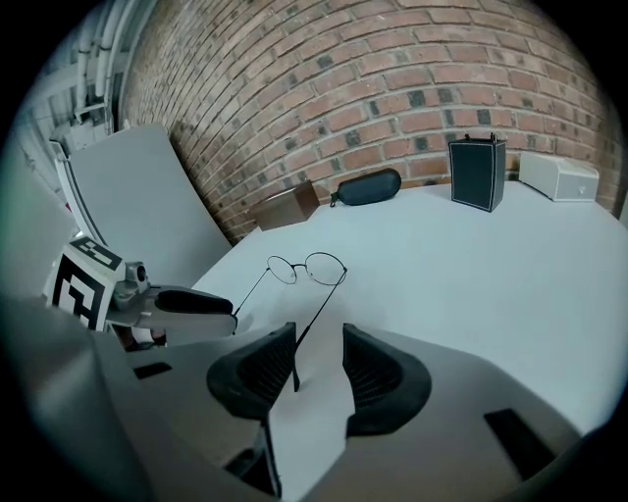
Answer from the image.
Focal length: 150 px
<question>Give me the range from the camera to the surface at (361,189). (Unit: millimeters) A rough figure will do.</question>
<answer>341 millimetres</answer>
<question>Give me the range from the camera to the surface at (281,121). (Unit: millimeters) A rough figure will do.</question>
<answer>365 millimetres</answer>
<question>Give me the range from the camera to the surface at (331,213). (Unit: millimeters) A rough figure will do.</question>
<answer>411 millimetres</answer>
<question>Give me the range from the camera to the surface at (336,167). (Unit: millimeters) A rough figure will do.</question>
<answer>414 millimetres</answer>
